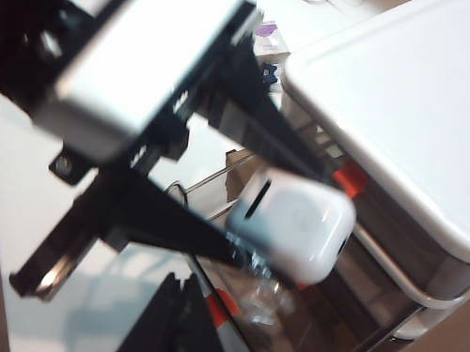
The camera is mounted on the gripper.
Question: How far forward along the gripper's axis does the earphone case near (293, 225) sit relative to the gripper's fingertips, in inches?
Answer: 2.7 inches

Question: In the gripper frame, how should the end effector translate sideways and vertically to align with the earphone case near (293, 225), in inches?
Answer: right by 1.5 inches, down by 1.9 inches

